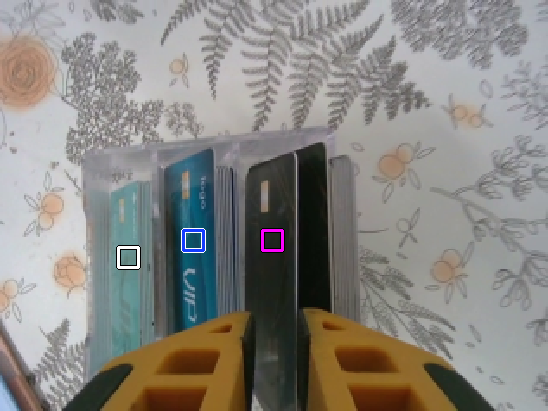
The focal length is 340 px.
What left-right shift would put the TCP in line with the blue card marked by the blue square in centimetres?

3.2 cm to the left

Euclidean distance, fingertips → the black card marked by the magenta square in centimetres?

2.5 cm

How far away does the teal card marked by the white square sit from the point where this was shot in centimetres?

14.0 cm

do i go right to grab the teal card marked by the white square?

no

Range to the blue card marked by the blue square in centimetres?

12.8 cm

